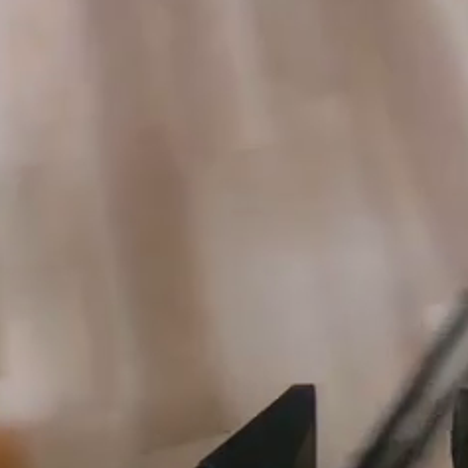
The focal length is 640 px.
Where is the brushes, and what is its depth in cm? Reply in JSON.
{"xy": [415, 421], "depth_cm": 25.7}
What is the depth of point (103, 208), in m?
0.280
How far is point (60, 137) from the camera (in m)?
0.288
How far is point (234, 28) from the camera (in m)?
0.295
